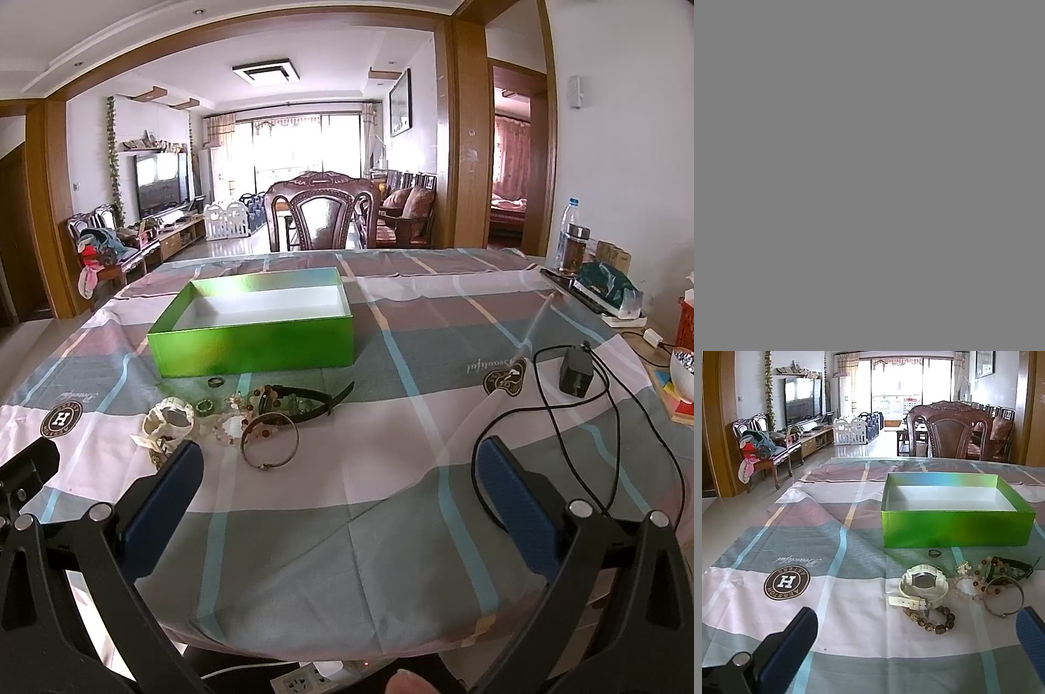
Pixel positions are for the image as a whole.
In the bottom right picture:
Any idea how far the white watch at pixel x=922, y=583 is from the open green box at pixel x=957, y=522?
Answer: The distance is about 12.4 centimeters.
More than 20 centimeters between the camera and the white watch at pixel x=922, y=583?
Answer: yep
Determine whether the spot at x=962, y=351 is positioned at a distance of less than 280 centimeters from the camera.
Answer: nope
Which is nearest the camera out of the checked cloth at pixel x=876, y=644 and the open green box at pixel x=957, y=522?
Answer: The checked cloth is the nearer one.
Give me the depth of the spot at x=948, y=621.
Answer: 27.4 centimeters.
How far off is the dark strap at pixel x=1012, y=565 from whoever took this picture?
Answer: 33.5 centimeters, roughly.
